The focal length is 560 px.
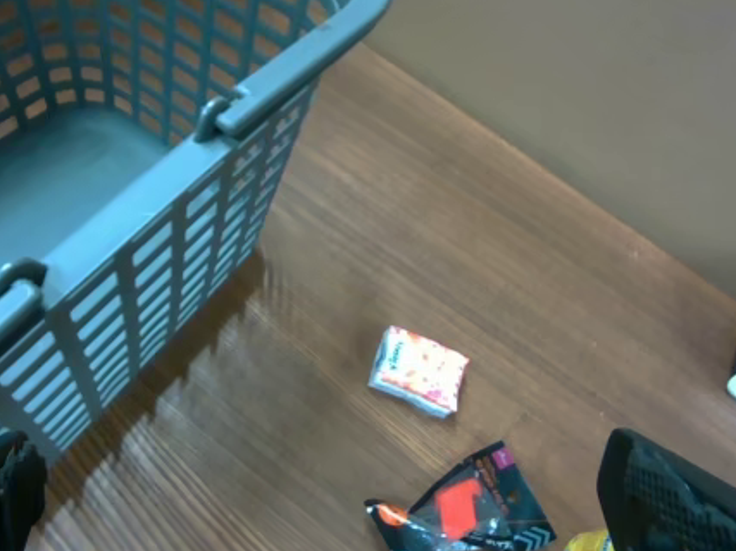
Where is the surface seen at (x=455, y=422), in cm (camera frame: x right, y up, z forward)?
(7.3, -12.4, 48.0)

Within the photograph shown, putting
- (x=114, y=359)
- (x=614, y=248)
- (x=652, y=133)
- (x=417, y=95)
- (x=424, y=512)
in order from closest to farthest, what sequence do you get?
(x=114, y=359) < (x=424, y=512) < (x=652, y=133) < (x=614, y=248) < (x=417, y=95)

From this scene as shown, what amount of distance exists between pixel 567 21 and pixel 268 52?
1.130 ft

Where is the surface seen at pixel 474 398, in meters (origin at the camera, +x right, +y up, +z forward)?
(0.091, -0.107, 0.496)

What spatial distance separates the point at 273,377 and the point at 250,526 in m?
0.113

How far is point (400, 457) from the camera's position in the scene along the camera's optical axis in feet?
1.485

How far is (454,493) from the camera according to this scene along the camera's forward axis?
42.9 cm

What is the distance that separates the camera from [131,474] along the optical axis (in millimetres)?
392

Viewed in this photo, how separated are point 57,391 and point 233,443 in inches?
7.23

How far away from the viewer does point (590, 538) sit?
1.403ft

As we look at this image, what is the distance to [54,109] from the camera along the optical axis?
476 mm

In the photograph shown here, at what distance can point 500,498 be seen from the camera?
442mm

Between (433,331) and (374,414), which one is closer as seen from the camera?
(374,414)

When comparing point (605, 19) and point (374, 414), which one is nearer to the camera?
point (374, 414)

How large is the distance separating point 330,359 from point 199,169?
0.297 meters

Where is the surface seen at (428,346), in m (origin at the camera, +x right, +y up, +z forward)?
(0.049, -0.059, 0.471)

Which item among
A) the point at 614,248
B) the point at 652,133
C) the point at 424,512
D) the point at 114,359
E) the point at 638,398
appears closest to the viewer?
the point at 114,359

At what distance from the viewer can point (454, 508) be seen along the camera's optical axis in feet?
1.365

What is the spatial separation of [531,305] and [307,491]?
0.284m

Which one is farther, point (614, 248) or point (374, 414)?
point (614, 248)

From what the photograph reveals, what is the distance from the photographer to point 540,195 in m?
0.646

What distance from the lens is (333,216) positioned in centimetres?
55.7

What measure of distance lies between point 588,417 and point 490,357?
0.100 metres
